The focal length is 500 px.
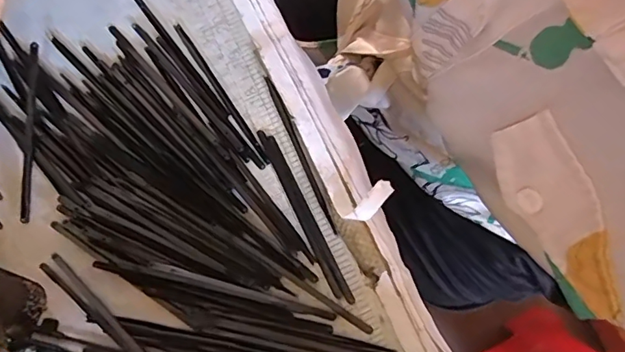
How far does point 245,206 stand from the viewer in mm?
265

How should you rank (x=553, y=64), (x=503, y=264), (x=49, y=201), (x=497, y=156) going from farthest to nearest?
(x=503, y=264) → (x=49, y=201) → (x=497, y=156) → (x=553, y=64)

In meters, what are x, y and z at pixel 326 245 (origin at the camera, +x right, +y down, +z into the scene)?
(0.007, 0.037, 0.263)

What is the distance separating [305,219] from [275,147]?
43mm

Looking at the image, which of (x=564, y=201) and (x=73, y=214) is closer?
(x=564, y=201)

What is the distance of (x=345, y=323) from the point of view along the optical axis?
257 mm

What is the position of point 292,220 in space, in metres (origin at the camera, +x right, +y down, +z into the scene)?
(-0.011, 0.024, 0.268)

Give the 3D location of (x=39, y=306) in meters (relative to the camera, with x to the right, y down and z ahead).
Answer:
(-0.146, 0.070, 0.267)

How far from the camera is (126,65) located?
0.285 metres

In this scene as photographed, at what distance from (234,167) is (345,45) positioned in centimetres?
18.2

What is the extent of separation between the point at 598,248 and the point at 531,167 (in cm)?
4.6

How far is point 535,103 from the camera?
0.221 m

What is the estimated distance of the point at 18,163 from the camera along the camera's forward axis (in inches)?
10.95

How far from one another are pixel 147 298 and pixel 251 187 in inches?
3.13

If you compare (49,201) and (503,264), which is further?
(503,264)

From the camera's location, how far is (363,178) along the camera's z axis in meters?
0.267

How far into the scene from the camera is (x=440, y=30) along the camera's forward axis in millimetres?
259

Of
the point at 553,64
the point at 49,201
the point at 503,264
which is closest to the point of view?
the point at 553,64

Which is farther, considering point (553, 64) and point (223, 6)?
point (223, 6)

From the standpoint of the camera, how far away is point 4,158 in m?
0.279

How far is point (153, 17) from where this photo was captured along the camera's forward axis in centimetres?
29.4

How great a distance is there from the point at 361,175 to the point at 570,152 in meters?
0.101
